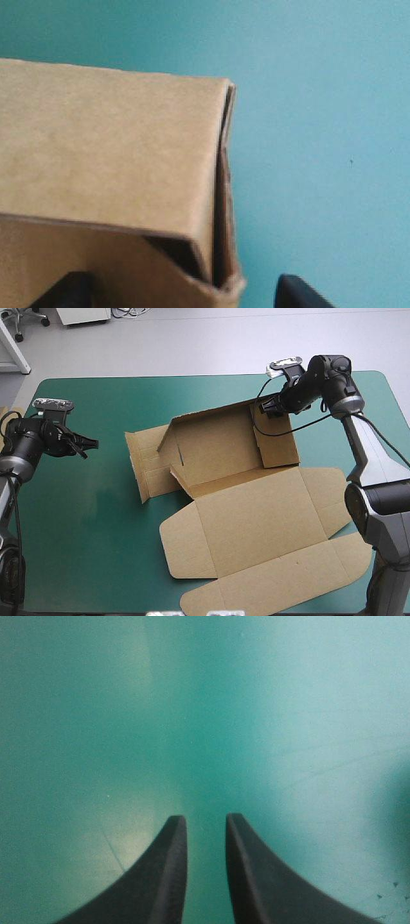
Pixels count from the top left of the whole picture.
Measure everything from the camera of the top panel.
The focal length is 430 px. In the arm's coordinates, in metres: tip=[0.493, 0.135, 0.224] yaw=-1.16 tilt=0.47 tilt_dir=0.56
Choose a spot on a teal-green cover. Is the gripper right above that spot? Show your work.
Teal-green cover: at (354, 132)
Spot straight below the gripper: (195, 268)
Offset right in the image ≈ 0.091 m
Offset up in the image ≈ 0.080 m
Image right, in the arm's axes = (cos(yaw), sin(yaw)) = (cos(-1.16), sin(-1.16)) = (0.399, -0.917)
Image up, in the arm's axes = (-sin(yaw), cos(yaw)) = (0.917, 0.399)
Move = offset right × image right + offset up × image up = 0.091 × (0.399, -0.917) + 0.080 × (0.917, 0.399) = (0.110, -0.052) m
New position = tip + move = (0.493, 0.135) + (0.110, -0.052) = (0.603, 0.083) m
Distance to move = √(0.110² + (-0.052)²) = 0.122 m
Lined up (within 0.02 m)? 0.122 ≥ 0.02, so no
